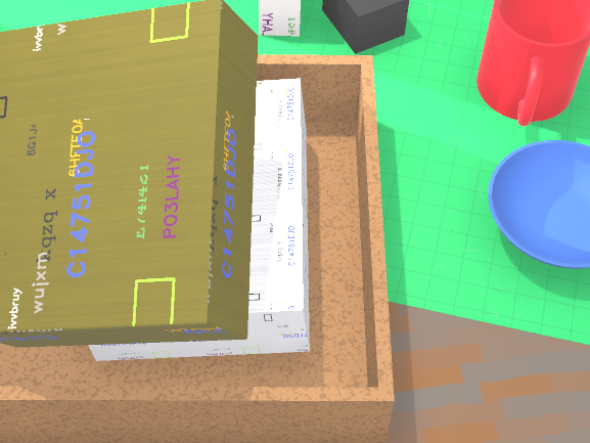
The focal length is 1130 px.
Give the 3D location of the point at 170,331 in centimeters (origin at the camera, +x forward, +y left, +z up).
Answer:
(70.0, 7.7, -6.8)

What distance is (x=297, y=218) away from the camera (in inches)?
31.64

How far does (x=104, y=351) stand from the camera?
2.652ft

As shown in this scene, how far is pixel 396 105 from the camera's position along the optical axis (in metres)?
0.968

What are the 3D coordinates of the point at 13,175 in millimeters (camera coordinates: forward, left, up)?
(745, 185, 30)

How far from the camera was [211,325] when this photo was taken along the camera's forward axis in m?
0.674

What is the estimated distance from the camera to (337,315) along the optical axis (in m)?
0.847

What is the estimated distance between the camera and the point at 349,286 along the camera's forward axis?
33.91 inches

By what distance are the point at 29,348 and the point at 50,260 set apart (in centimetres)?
13.3

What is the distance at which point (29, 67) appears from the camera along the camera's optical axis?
763 millimetres

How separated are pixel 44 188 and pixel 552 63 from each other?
0.418m

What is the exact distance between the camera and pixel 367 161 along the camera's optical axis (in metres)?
0.839

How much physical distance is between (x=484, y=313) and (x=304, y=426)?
7.05 inches

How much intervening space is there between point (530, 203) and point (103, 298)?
377 millimetres

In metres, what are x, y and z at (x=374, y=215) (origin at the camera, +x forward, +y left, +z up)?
(0.812, -0.057, 0.004)

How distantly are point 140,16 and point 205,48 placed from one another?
56 millimetres

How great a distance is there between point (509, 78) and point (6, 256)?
1.429 feet

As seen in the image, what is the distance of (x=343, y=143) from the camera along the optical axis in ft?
3.083
